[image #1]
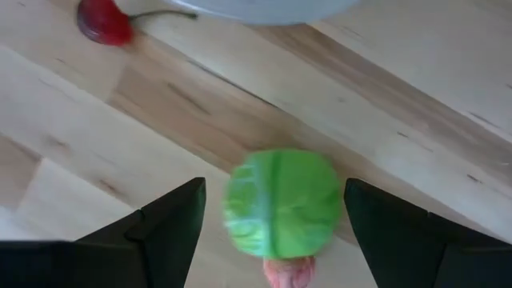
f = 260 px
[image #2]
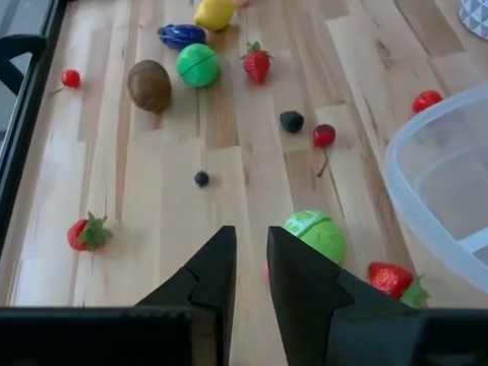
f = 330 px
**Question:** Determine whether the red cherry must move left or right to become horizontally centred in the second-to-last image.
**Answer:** right

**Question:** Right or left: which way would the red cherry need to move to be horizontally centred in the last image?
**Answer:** left

